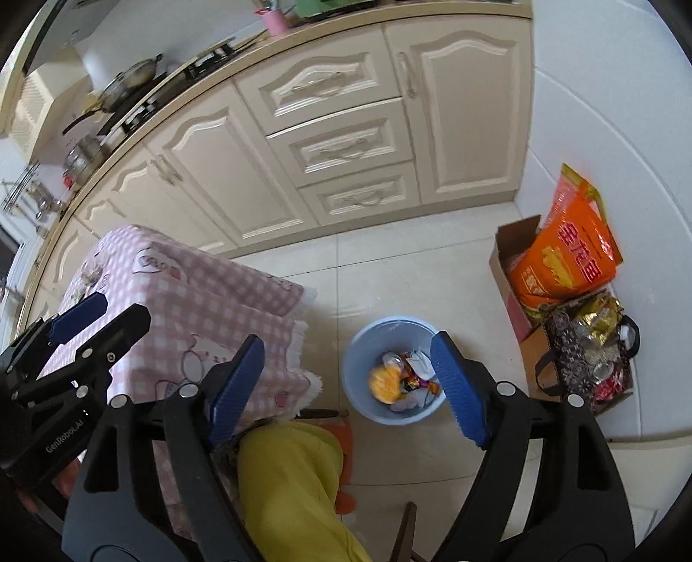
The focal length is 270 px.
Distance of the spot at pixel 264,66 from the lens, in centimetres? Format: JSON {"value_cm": 50.7}
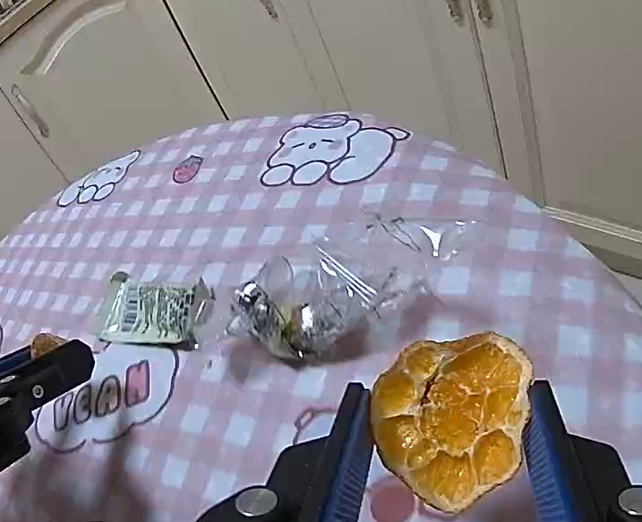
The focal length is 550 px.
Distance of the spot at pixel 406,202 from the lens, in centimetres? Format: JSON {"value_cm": 24.5}
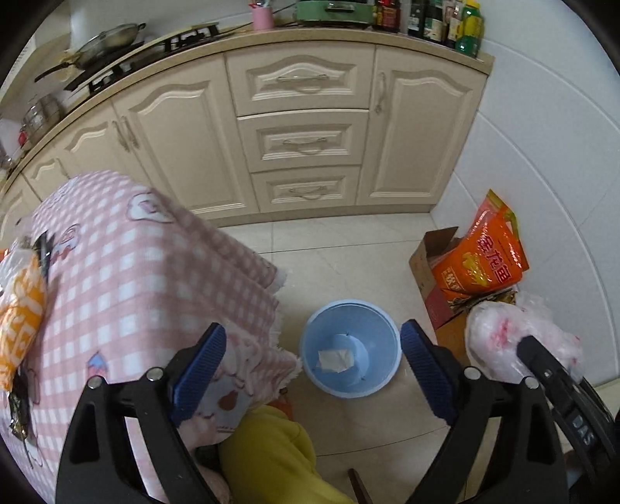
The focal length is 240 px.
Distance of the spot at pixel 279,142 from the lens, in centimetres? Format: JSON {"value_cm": 69.4}
